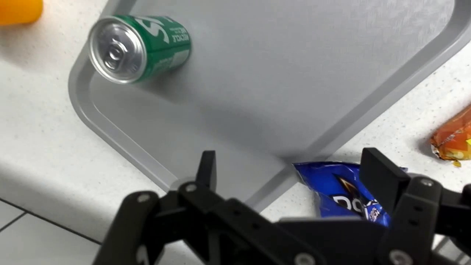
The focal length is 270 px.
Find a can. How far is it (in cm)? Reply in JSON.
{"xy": [140, 45], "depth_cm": 22.1}
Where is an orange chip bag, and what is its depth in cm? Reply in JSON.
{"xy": [450, 141], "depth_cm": 28.7}
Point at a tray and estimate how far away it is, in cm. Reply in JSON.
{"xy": [301, 65], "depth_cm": 30.1}
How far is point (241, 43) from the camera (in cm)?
30.6
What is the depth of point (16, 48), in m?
0.366
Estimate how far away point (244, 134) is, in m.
0.343
